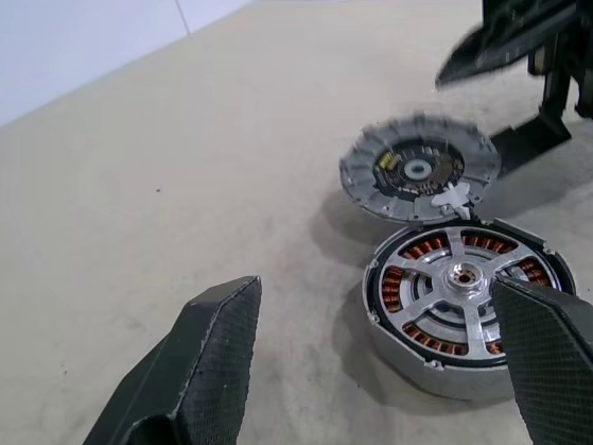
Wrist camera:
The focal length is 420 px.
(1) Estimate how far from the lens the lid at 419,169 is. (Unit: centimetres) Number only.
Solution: 23.2
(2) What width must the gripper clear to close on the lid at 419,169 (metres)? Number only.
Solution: 0.086
